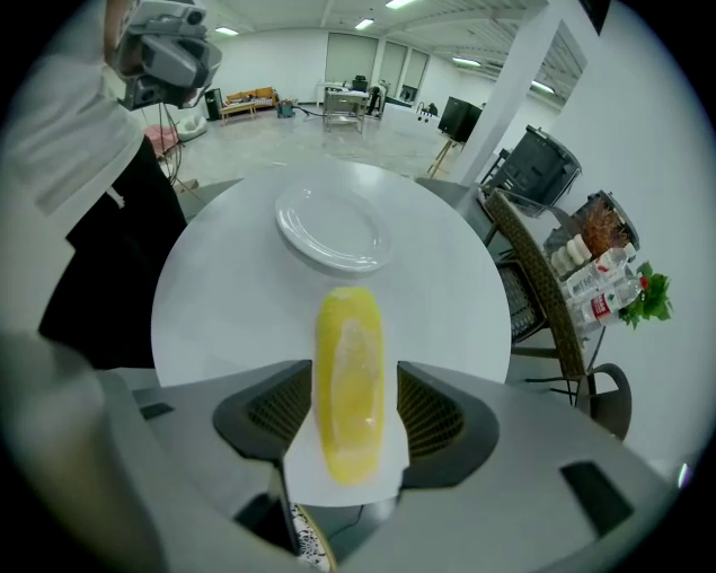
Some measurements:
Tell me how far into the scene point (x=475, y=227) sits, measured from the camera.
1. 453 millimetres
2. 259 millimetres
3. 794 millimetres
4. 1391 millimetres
4
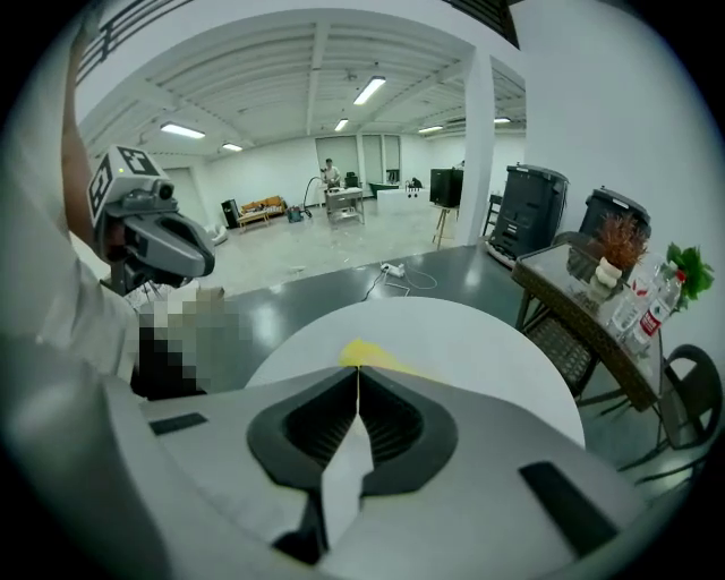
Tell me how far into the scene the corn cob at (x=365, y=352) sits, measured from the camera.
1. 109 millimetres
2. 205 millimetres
2
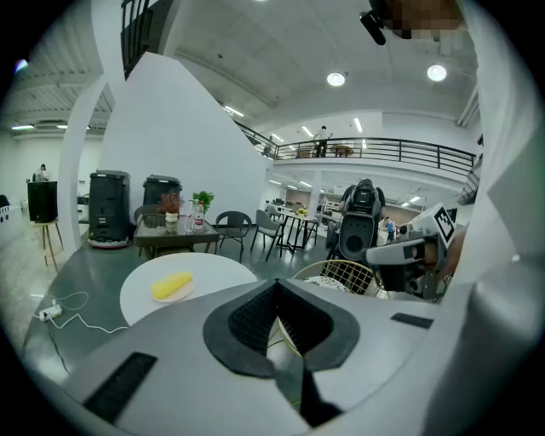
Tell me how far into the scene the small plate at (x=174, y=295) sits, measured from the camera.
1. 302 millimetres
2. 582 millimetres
1
